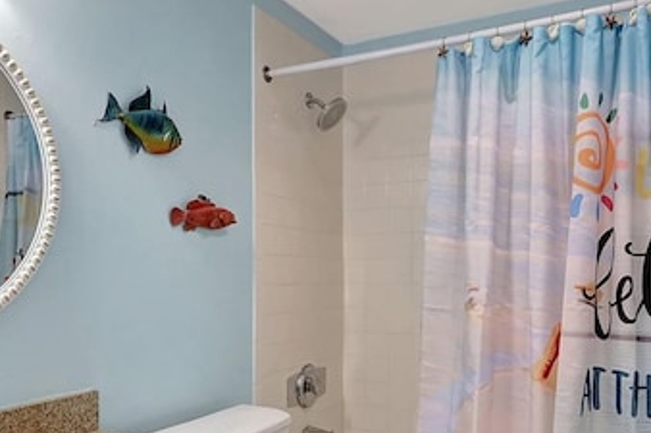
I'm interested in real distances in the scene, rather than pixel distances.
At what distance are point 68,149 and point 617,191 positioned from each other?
155 centimetres

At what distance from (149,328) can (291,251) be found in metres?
0.86

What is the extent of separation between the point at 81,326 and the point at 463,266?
1209 mm

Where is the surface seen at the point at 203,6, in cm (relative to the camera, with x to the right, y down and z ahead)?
(-41, -70, 203)

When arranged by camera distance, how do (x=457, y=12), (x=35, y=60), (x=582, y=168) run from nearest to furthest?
(x=35, y=60) → (x=582, y=168) → (x=457, y=12)

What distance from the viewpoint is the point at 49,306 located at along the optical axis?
141 centimetres

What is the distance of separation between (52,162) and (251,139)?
2.93ft

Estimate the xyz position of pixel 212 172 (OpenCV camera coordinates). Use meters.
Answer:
(-0.39, -0.14, 2.00)

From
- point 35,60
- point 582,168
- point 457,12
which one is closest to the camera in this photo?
point 35,60

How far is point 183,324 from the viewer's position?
1.82m

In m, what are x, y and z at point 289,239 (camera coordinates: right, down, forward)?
(-0.15, 0.11, 2.43)

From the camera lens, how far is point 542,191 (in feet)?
5.93

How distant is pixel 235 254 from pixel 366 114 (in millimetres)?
1167

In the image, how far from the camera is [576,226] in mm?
1710

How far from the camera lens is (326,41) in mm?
2769

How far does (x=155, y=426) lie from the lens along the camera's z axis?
1665 mm

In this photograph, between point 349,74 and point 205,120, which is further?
point 349,74

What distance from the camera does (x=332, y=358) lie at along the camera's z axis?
106 inches

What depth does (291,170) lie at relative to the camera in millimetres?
2471

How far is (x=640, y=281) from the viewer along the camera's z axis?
5.39ft

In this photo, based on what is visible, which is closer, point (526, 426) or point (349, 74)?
point (526, 426)

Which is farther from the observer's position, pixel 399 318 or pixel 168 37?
pixel 399 318

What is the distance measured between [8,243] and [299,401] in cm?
141
